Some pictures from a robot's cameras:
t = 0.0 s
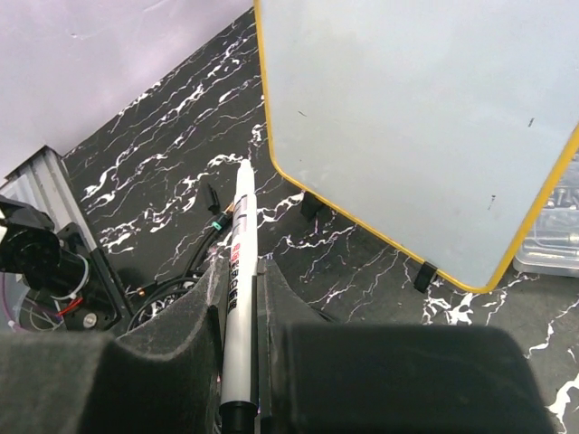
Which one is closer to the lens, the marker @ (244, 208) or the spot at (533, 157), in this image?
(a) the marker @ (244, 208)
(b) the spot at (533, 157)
(a) the marker @ (244, 208)
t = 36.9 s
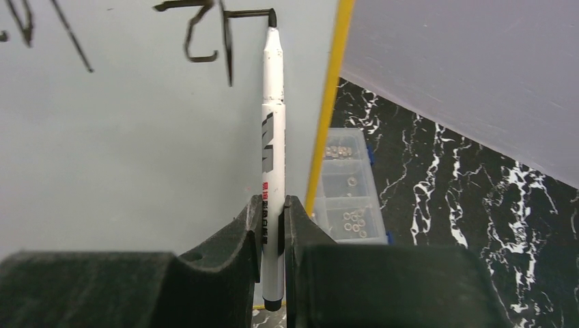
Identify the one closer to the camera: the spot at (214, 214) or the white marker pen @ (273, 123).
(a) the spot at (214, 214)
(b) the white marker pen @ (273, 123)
(b) the white marker pen @ (273, 123)
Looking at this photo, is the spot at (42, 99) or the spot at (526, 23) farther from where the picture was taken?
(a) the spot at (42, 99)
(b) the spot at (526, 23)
(b) the spot at (526, 23)
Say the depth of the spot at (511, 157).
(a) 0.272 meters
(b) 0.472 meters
(b) 0.472 meters
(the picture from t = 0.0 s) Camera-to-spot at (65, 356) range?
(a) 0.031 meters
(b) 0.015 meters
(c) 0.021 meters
(a) 0.031 meters
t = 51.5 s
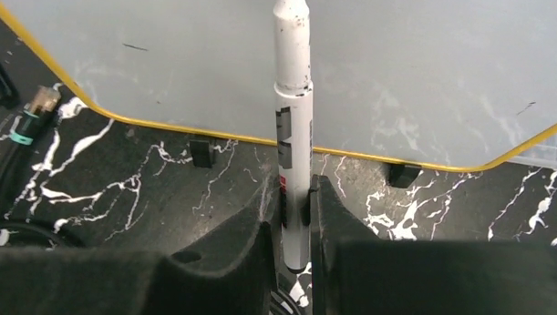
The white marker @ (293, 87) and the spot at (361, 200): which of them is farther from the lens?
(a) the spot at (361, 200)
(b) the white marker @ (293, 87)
(a) the spot at (361, 200)
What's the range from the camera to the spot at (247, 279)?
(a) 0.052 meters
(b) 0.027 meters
(a) 0.052 meters
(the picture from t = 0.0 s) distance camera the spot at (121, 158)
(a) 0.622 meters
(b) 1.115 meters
(a) 0.622 meters
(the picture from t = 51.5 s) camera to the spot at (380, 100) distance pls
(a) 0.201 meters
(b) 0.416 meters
(a) 0.201 meters
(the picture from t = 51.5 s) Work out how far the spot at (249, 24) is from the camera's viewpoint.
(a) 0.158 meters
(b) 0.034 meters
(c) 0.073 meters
(a) 0.158 meters
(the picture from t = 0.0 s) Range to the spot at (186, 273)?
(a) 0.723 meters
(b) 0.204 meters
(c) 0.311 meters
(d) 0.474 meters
(d) 0.474 meters
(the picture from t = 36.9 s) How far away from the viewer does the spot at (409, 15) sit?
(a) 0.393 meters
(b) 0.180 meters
(a) 0.393 meters
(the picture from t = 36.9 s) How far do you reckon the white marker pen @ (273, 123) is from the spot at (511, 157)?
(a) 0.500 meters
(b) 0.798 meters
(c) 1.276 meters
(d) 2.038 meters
(a) 0.500 meters
